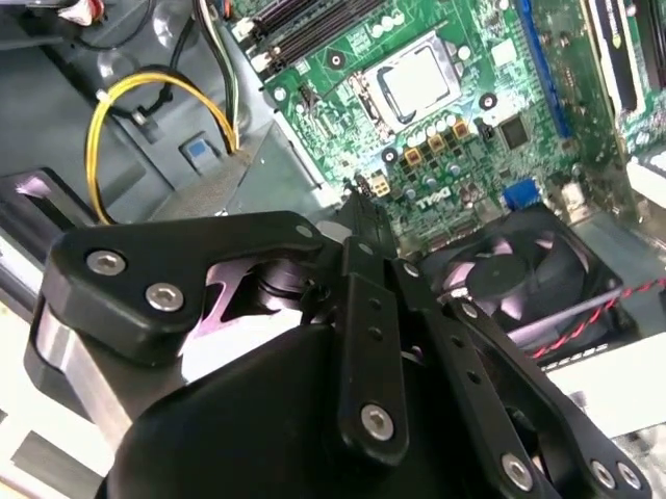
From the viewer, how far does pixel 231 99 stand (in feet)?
0.881

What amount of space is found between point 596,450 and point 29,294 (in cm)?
20.6

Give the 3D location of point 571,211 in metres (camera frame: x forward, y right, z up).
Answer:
(0.285, 0.167, 0.025)

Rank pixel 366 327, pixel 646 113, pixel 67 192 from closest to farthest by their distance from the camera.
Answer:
pixel 366 327
pixel 67 192
pixel 646 113

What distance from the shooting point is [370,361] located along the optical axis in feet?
0.247

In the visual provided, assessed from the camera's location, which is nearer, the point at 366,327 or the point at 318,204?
the point at 366,327

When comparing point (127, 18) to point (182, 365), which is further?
point (127, 18)

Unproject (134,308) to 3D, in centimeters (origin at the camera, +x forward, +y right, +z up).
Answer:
(6.8, -3.3, -1.0)

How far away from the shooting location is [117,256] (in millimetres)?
76

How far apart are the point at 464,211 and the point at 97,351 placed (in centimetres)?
28.9

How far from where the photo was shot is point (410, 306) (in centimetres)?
10.7

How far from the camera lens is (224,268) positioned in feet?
0.302

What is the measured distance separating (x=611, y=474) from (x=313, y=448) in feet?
0.201

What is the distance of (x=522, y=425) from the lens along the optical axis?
0.096 meters

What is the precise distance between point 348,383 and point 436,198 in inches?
10.40

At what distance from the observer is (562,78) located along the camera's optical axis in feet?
0.786

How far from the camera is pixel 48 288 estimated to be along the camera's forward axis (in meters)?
0.070

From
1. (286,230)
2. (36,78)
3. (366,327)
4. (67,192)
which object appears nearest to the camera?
(366,327)

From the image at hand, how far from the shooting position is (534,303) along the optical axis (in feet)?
0.680

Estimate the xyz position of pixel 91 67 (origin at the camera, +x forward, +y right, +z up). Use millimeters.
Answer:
(277, -164, 123)

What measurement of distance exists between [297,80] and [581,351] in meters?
0.226

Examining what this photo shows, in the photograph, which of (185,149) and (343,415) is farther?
(185,149)

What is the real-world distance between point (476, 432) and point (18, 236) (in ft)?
0.608
